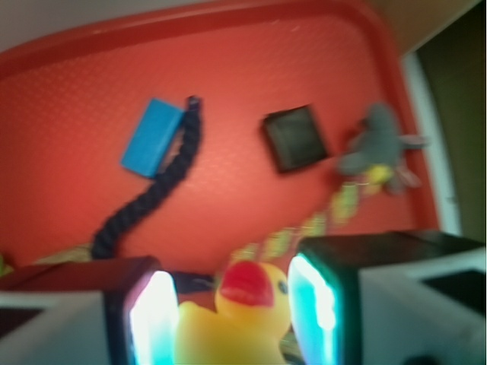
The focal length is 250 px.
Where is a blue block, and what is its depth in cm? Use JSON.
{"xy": [152, 136], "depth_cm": 21.6}
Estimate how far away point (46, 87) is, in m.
0.223
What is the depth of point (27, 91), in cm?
22.1
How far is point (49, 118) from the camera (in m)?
0.221
